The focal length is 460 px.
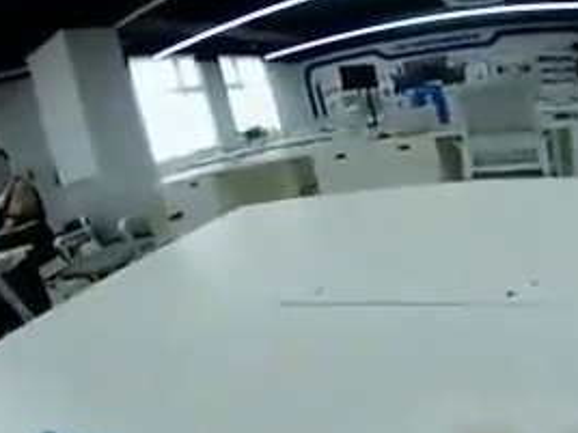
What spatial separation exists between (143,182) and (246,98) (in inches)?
99.52

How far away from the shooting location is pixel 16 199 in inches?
98.09

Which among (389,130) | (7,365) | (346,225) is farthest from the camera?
(389,130)

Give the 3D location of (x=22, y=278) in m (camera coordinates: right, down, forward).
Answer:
(-1.423, 0.272, 2.113)

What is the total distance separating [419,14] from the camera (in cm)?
597.6

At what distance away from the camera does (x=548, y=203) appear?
0.662 metres

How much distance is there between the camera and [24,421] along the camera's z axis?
0.334 m

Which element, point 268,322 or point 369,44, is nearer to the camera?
point 268,322

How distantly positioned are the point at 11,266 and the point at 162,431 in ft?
6.918

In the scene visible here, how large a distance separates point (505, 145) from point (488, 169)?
16.9 centimetres

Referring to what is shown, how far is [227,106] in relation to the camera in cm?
619.8

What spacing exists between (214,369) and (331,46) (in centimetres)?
692.5

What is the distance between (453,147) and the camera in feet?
8.224

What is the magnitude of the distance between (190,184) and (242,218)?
2464 millimetres

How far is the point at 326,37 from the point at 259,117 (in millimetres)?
1613

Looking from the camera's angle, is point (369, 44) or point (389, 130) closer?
point (389, 130)

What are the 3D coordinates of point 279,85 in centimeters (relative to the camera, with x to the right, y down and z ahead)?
(-12.7, -195.9, 650.0)

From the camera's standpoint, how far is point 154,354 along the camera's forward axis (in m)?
0.424

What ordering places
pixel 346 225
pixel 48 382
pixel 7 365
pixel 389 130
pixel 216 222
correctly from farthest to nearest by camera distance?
pixel 389 130
pixel 216 222
pixel 346 225
pixel 7 365
pixel 48 382

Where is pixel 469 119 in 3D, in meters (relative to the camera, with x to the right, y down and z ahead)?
(0.967, -0.566, 2.305)

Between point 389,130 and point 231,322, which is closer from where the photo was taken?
point 231,322

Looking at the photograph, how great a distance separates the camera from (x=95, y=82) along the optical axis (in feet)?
13.423

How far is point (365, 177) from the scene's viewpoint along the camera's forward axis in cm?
269.5
